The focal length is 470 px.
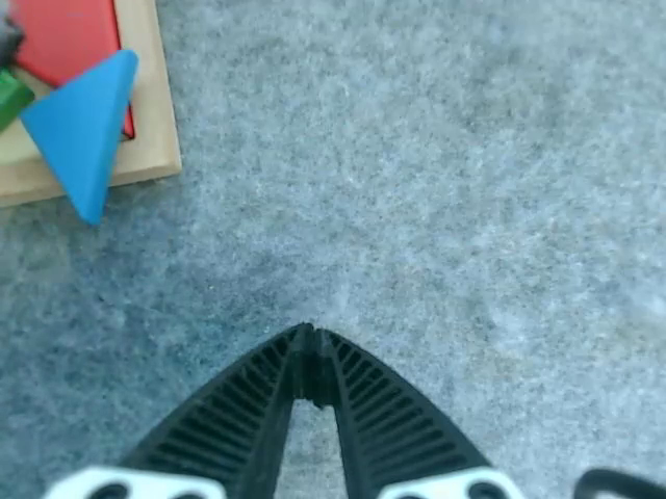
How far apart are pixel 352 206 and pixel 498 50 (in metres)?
0.069

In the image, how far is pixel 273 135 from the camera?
145 millimetres

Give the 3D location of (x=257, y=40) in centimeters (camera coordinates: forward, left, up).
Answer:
(14.8, 2.8, 6.6)

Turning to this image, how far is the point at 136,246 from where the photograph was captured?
0.456 feet

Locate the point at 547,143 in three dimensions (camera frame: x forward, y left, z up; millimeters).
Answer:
(147, -63, 33)

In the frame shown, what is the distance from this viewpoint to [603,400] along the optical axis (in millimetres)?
138

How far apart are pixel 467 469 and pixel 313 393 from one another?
49mm

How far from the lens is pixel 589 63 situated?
0.151 metres

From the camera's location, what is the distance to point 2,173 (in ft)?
0.431

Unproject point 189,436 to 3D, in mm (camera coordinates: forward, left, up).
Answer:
(86, 28, -34)

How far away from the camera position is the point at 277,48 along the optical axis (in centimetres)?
14.8

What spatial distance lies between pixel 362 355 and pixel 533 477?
2.65 inches

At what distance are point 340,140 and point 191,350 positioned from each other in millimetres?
77

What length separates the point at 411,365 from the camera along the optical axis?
0.138m

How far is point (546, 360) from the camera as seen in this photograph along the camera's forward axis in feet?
0.455

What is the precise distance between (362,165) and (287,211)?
0.027m

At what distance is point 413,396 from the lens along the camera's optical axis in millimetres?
97

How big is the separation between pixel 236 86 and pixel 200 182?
3.2 centimetres
